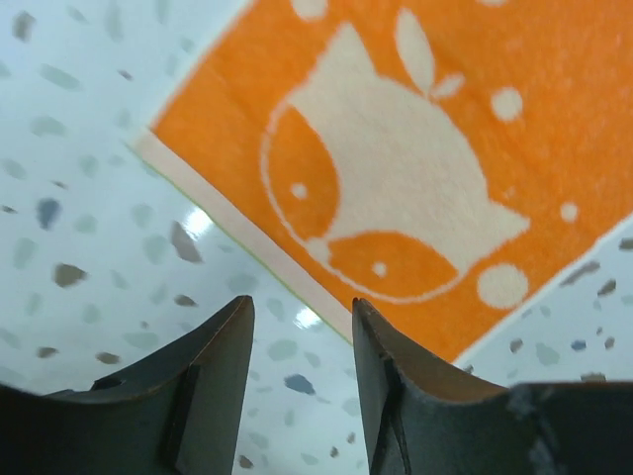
The surface at (x=157, y=129) — depth?
a: 565mm
b: 930mm
c: 344mm
d: 209mm
d
Please report the distance between the lens and the surface at (x=381, y=253).
a: 103mm
b: 154mm
c: 231mm
c
I'd like the distance from the camera to the surface at (x=312, y=227).
a: 999mm
b: 2101mm
c: 226mm
d: 475mm
c
In this image, is the surface at (x=509, y=219) over 100mm away from the camera?
a: No
b: Yes
b
The surface at (x=602, y=215) is less than 400mm from camera, true?
a: No
b: Yes
b
how far between the surface at (x=144, y=365) and the surface at (x=157, y=129)
a: 43mm
b: 163mm
c: 84mm
d: 315mm
b
closest to cam between the surface at (x=144, y=365) and the surface at (x=485, y=134)?
a: the surface at (x=485, y=134)
b: the surface at (x=144, y=365)
b
